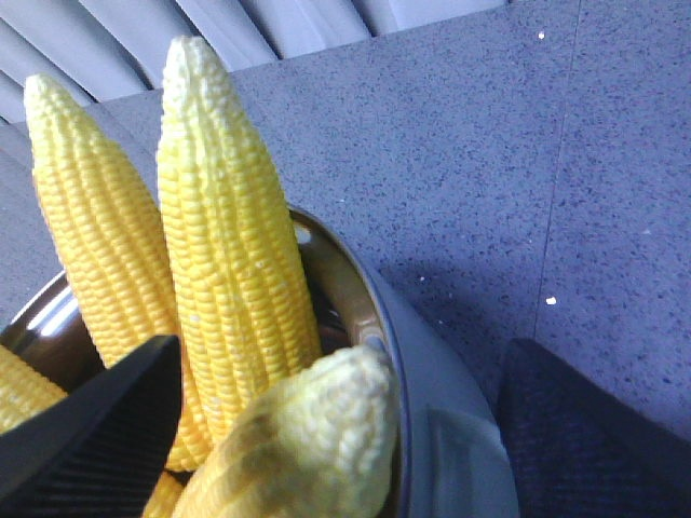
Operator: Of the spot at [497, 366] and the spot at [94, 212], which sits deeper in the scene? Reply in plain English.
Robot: Of the spot at [497, 366] and the spot at [94, 212], the camera is farther from the spot at [497, 366].
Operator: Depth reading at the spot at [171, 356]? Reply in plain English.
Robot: The distance between the lens and the spot at [171, 356] is 10.5 centimeters.
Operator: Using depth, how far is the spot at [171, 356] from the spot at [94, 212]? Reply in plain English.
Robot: The Euclidean distance from the spot at [171, 356] to the spot at [94, 212] measures 13.4 centimeters.
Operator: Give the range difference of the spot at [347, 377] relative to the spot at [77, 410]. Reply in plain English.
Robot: Depth-wise, the spot at [347, 377] exceeds the spot at [77, 410] by 2.0 centimeters.
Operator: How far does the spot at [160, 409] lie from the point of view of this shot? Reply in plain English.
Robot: The distance between the lens and the spot at [160, 409] is 9.8 centimeters.
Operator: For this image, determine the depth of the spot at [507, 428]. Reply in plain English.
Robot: From the viewpoint of this photo, the spot at [507, 428] is 11.0 centimeters away.
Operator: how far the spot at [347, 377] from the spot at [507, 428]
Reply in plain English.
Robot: The straight-line distance between the spot at [347, 377] and the spot at [507, 428] is 3.5 centimeters.
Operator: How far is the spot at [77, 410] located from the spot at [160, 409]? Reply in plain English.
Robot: Straight-line distance, the spot at [77, 410] to the spot at [160, 409]: 1.7 centimeters.
